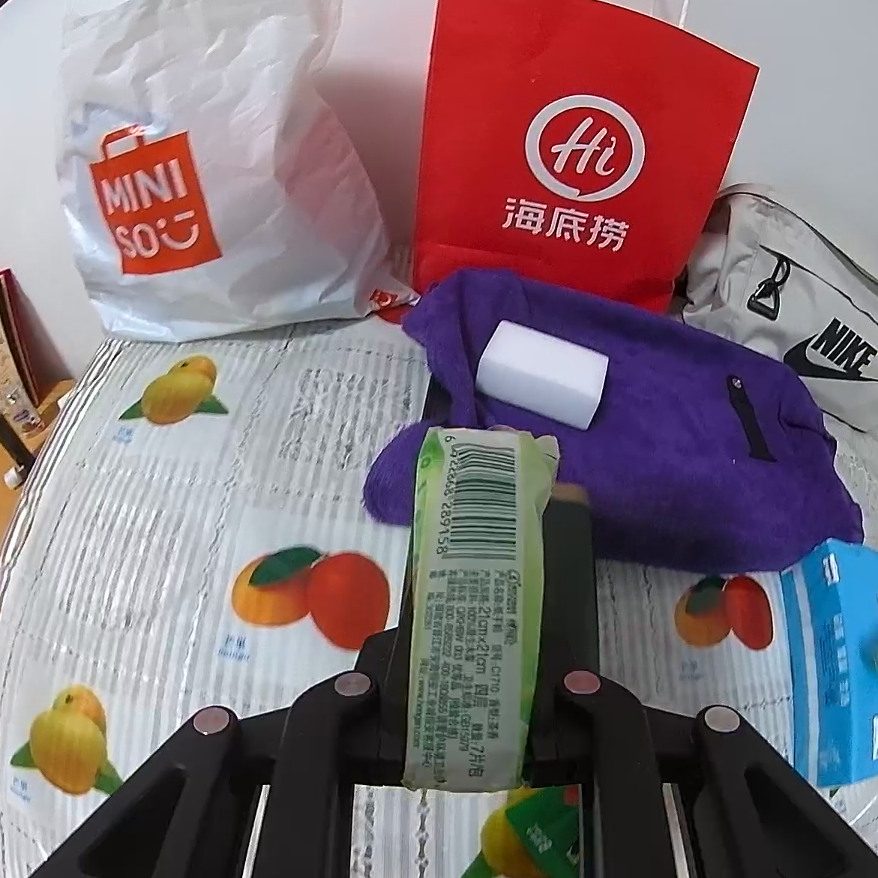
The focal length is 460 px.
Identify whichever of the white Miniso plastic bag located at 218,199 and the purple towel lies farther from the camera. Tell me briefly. Farther: the purple towel
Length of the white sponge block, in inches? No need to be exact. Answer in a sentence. I'd put the white sponge block at 3 in.
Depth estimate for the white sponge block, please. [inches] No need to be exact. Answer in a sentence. It's roughly 11 in from the lens.
